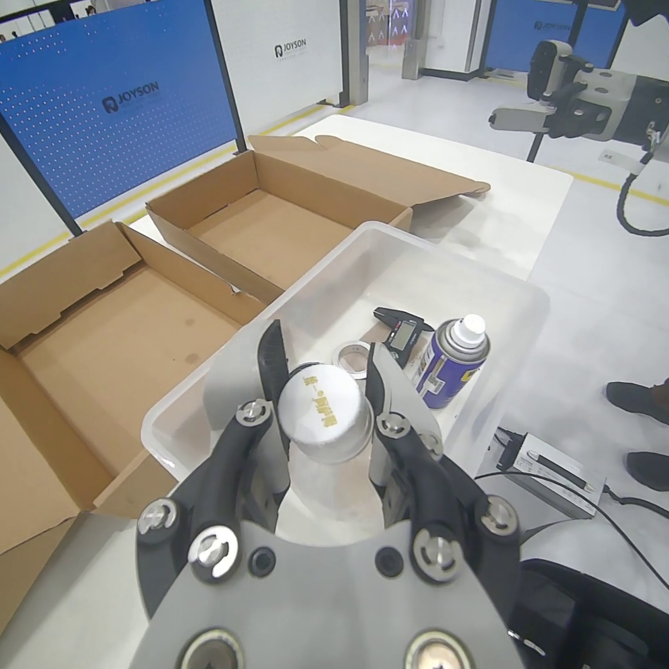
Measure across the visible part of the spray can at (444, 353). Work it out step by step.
Actual span ≈ 4.3 cm
Edge pixels: (430, 341), (471, 376)
Apparent span = √((471 - 430)² + (376 - 341)²) = 54 px
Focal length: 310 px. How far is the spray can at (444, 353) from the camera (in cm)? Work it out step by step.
Distance = focal length · actual span / apparent span = 310 · 4.3 / 54 = 24.7 cm
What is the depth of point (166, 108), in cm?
199.9
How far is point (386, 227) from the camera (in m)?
0.318
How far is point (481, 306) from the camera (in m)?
0.311
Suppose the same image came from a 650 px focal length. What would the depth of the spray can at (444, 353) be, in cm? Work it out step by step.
Distance = focal length · actual span / apparent span = 650 · 4.3 / 54 = 51.8 cm
